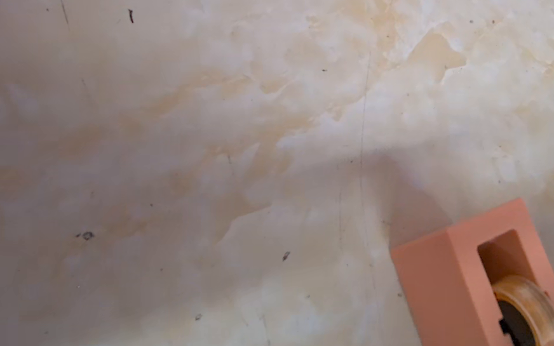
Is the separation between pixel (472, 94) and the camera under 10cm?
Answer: no
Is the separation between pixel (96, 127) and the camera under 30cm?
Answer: yes
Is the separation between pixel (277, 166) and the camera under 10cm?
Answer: no
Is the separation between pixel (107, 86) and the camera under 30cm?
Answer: yes
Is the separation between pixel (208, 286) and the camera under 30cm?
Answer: yes
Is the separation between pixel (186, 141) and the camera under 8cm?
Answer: no
